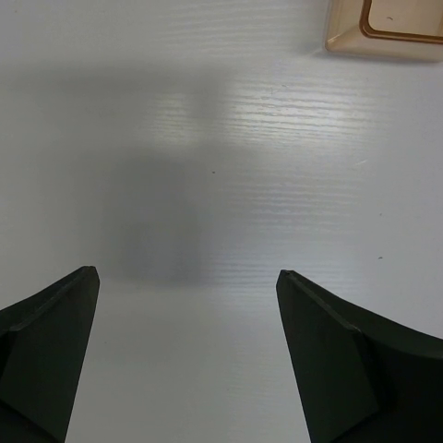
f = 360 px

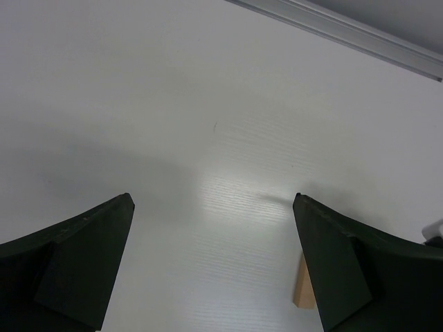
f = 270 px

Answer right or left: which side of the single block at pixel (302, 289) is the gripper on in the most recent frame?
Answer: left
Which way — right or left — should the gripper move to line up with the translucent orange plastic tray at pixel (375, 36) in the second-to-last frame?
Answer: right
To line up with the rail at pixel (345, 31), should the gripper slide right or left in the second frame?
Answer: right
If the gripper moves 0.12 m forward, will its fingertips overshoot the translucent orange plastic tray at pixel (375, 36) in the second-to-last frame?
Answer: yes
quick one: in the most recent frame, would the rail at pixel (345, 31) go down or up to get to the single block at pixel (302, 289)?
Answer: down
